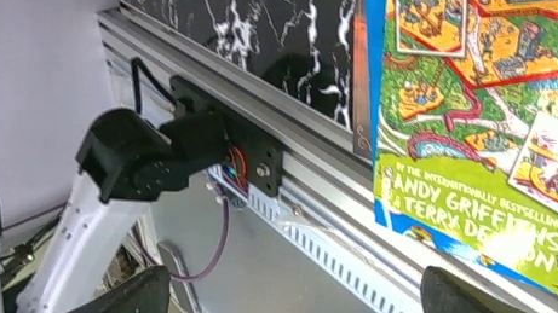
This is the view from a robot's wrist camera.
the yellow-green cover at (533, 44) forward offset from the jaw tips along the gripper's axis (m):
0.09
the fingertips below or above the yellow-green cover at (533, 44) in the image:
below
